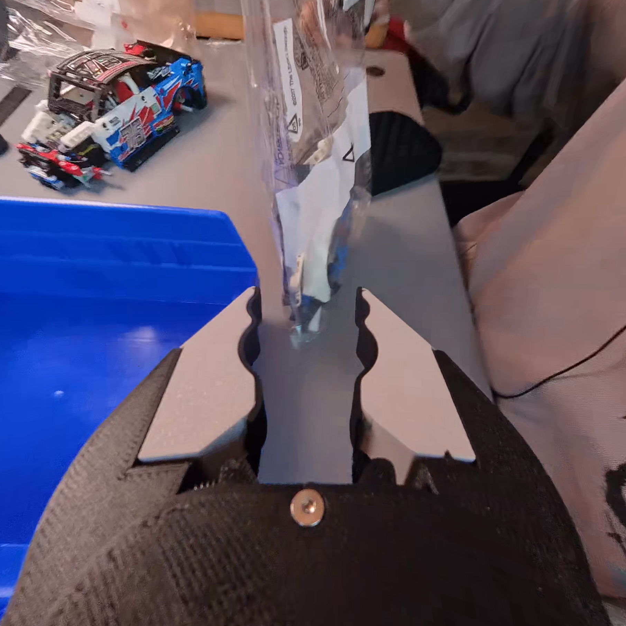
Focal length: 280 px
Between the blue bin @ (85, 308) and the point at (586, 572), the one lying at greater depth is the blue bin @ (85, 308).
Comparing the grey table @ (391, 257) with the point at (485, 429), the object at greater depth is the grey table @ (391, 257).
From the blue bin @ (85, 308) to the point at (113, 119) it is 22.5 cm.
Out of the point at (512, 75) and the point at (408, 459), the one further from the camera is the point at (512, 75).
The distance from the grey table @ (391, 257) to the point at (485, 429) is 25.5 cm.
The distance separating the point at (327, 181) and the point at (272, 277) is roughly 13.7 cm.
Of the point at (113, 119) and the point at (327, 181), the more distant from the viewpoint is the point at (113, 119).
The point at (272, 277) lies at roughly 28.5 cm from the camera.
